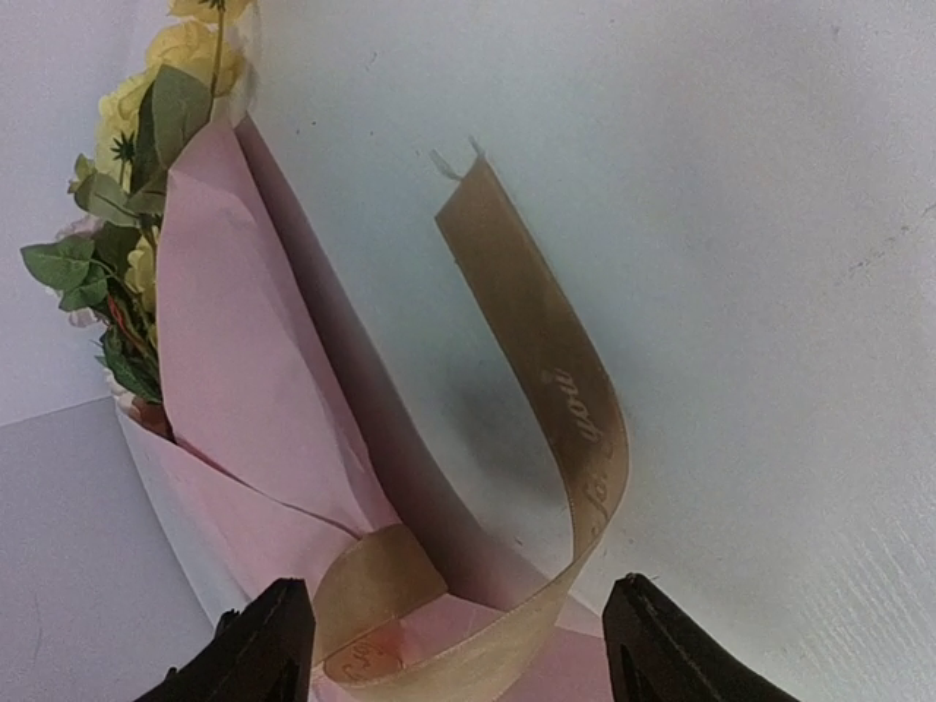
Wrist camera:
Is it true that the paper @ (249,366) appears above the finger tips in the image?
Yes
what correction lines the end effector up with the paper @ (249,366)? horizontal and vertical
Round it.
Left: 8cm, up: 0cm
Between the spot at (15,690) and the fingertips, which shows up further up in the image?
The fingertips
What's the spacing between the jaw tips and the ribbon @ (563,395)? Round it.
6cm
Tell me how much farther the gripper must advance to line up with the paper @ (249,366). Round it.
9cm
